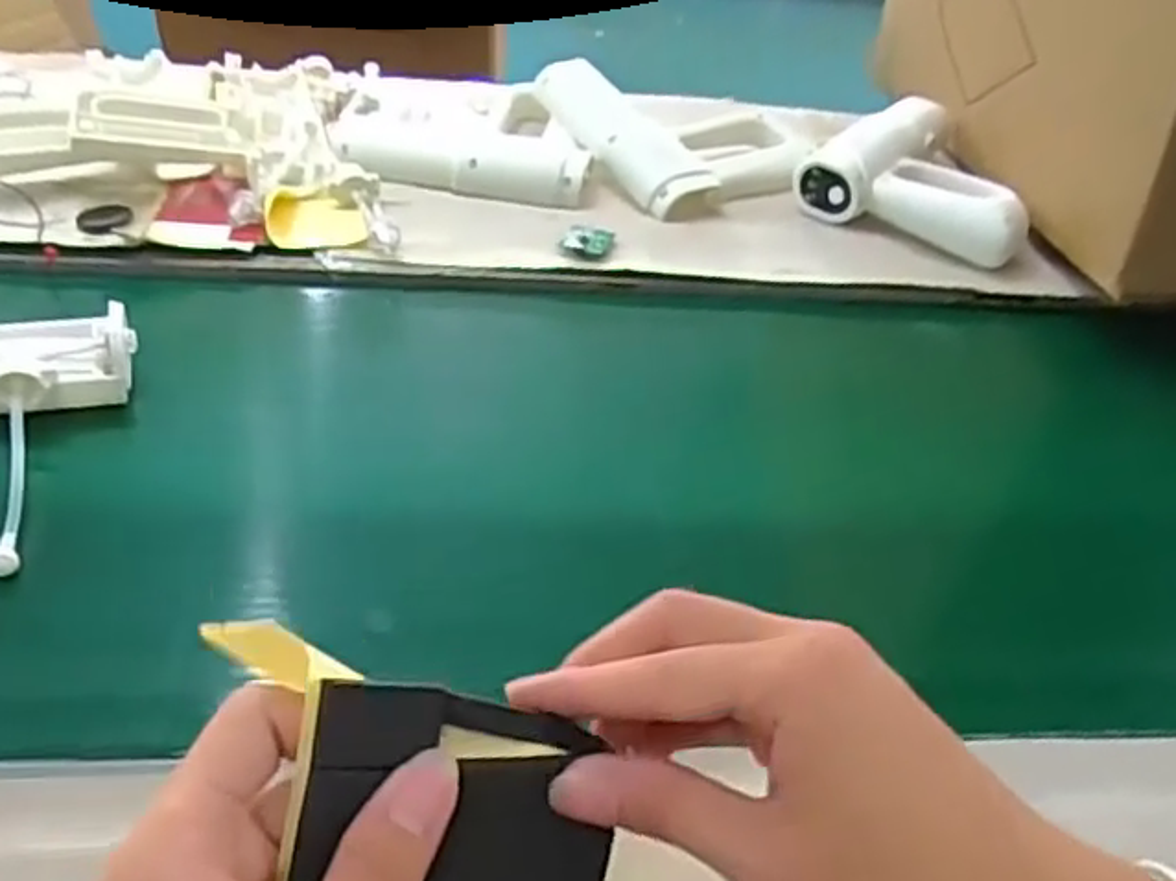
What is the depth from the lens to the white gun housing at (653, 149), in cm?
95.3
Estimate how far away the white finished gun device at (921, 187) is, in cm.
92.6
